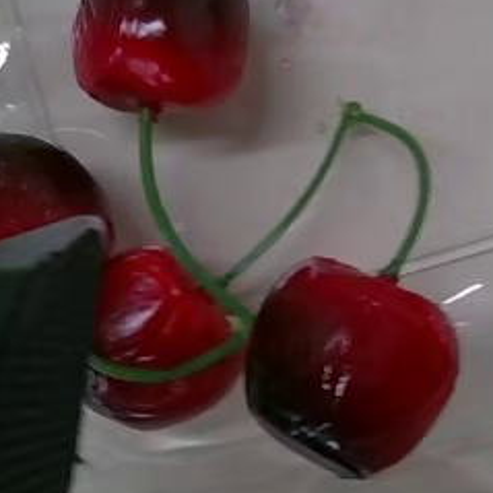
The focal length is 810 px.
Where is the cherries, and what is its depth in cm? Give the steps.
Location: (353, 359)
Edges: (258, 314), (436, 418)
Span in pixels = sqrt((436 - 258)^2 + (418 - 314)^2) = 206 px
Physical span: about 3.1 cm
Depth = focal length * physical span / span in pixels = 810 * 3.1 / 206 = 12.2 cm
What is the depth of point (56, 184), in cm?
13.0
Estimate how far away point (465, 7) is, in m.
0.15
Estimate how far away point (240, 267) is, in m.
0.15
